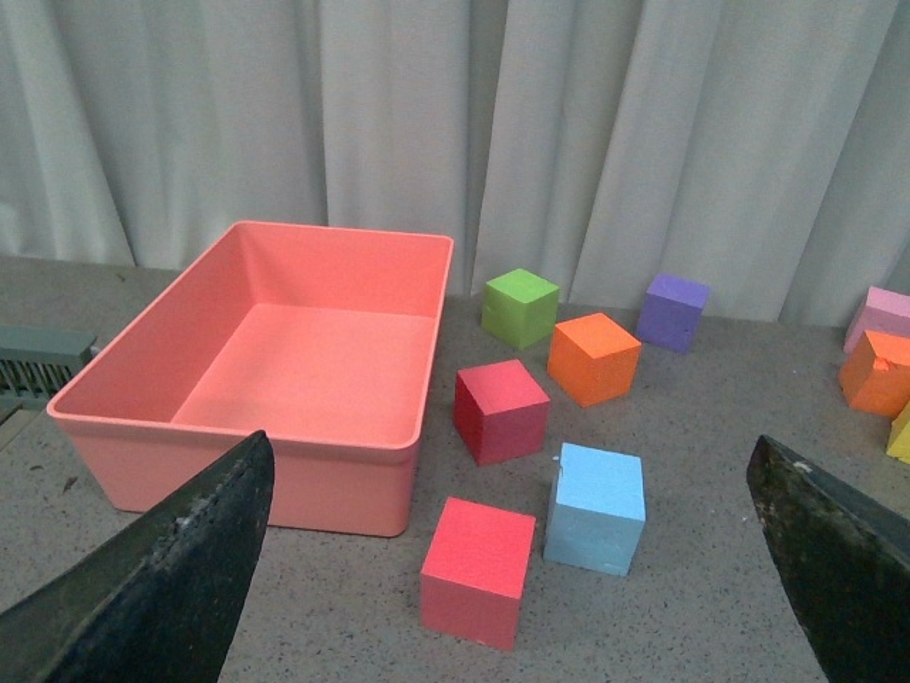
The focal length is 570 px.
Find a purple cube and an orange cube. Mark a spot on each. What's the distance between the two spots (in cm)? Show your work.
Purple cube: at (674, 299), depth ≈ 62.8 cm
Orange cube: at (595, 355), depth ≈ 53.0 cm
Offset in the image plane ≈ 12.8 cm
Depth offset = 62.8 - 53.0 = 9.8 cm
Straight-line distance = sqrt(offset in the image plane^2 + depth offset^2) = sqrt(12.8^2 + 9.8^2) = 16.1 cm
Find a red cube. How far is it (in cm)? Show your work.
Location: (475, 565)
Edges: (460, 637), (490, 507)
Span in pixels = sqrt((490 - 460)^2 + (637 - 507)^2) = 133 px
Actual span ≈ 8.3 cm
Distance = focal length * actual span / span in pixels = 570 * 8.3 / 133 = 35.6 cm
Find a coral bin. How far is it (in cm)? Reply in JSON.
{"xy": [295, 333], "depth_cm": 63.7}
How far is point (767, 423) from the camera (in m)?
0.555
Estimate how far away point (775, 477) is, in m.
0.093
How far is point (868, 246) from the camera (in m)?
0.663
